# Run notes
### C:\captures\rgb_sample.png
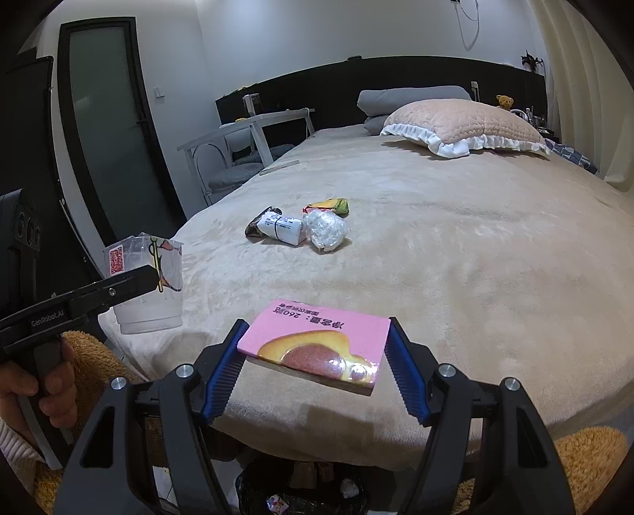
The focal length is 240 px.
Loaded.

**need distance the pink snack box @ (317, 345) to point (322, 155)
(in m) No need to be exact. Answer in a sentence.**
It comes to 0.89 m.

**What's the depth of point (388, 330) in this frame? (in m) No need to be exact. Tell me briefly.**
0.11 m from the camera.

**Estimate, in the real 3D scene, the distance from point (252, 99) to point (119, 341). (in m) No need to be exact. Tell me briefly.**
Around 1.85 m.

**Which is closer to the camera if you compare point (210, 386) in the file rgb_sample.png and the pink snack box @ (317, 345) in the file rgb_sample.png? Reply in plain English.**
Point (210, 386) in the file rgb_sample.png, by the look of it.

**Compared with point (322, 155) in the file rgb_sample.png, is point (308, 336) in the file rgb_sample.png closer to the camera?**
yes

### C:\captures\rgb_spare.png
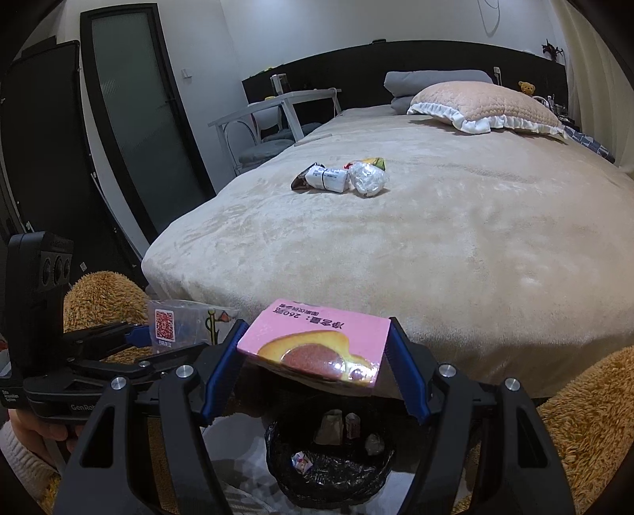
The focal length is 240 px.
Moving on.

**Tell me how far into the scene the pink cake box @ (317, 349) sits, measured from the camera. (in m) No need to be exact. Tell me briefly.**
About 0.09 m.

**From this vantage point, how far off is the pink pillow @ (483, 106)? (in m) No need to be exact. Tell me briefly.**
Somewhere near 0.50 m.

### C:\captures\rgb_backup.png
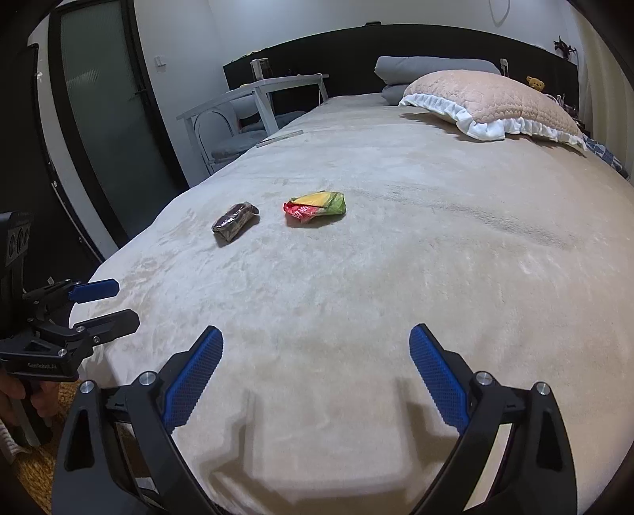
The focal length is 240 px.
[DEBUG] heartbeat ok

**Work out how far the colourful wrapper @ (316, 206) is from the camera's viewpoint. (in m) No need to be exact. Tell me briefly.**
About 0.26 m.

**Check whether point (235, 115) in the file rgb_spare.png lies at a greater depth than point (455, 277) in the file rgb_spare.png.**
yes

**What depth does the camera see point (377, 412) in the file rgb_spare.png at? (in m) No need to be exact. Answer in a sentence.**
That's 0.46 m.

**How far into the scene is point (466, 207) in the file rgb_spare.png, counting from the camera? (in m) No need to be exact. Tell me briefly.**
Close to 0.27 m.

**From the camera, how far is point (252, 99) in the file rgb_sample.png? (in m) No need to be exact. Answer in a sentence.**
The depth is 1.50 m.

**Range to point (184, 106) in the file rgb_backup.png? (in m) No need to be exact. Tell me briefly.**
1.35 m from the camera.

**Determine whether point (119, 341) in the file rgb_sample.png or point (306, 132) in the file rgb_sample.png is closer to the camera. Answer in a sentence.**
Point (119, 341) in the file rgb_sample.png is closer.

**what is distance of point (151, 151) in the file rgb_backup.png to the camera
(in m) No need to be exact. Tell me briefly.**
About 1.22 m.

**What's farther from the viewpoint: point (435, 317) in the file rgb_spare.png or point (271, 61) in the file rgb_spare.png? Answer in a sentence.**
Point (271, 61) in the file rgb_spare.png sits farther back.

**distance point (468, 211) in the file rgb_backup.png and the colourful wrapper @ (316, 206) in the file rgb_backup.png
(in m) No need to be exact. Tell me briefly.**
approx 0.18 m

